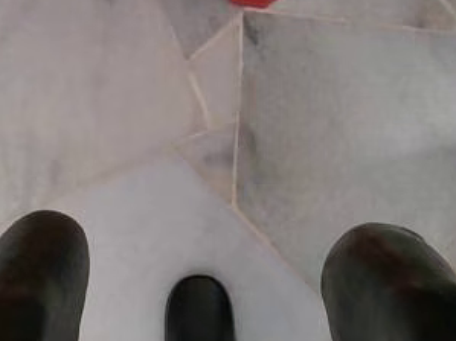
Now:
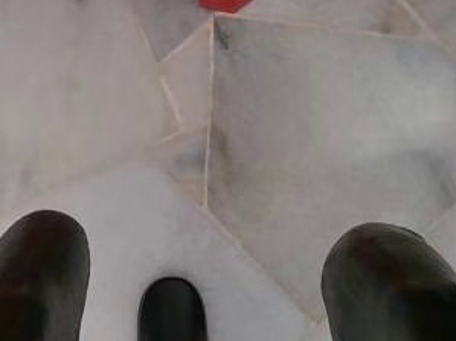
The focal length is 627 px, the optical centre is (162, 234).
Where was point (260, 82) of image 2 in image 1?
[289, 79]
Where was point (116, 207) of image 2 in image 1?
[144, 205]
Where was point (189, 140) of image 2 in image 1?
[218, 137]
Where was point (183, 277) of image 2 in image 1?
[211, 276]
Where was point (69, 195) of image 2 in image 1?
[96, 192]
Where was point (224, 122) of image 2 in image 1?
[253, 119]
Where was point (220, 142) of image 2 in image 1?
[249, 139]
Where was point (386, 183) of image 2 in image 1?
[419, 181]
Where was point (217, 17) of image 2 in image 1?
[246, 13]
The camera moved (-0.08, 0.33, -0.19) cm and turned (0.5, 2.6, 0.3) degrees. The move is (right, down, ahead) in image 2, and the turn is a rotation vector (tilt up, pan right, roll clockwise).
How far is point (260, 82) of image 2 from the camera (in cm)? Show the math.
Match in image 1: (289, 79)
Lens distortion: small
With the camera's turn undone = (289, 79) rotated by (-0.5, -2.6, -0.3) degrees = (259, 85)
Disparity in y = 85 − 82 = 3 px, too small to triangulate
Depth by eye ≈ 68.0 cm
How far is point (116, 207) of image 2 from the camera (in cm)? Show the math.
Match in image 1: (144, 205)
Lens distortion: small
With the camera's turn undone = (144, 205) rotated by (-0.5, -2.6, -0.3) degrees = (115, 211)
Disparity in y = 211 − 207 = 4 px, too small to triangulate
Depth by eye ≈ 66.8 cm
